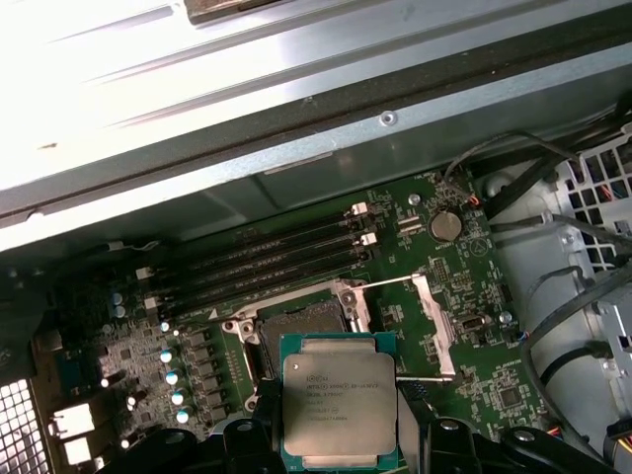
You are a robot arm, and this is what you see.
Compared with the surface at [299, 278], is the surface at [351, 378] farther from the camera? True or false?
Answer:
false
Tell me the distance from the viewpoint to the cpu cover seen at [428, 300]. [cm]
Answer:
26.2 cm
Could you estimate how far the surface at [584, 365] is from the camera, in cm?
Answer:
26.9 cm
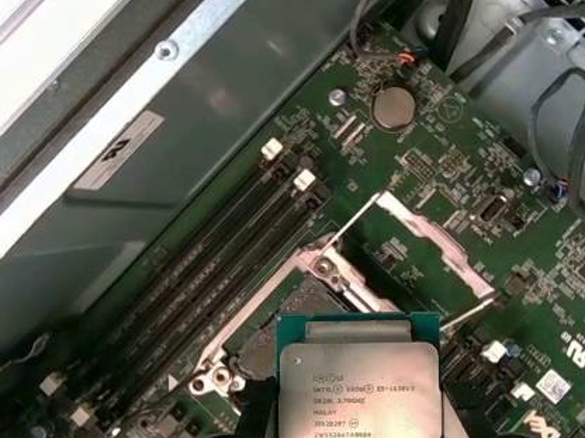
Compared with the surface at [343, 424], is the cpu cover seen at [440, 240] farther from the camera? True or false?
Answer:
true
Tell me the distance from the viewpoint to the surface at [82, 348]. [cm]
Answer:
27.8 cm
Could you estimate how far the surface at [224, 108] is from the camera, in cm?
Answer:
20.8 cm
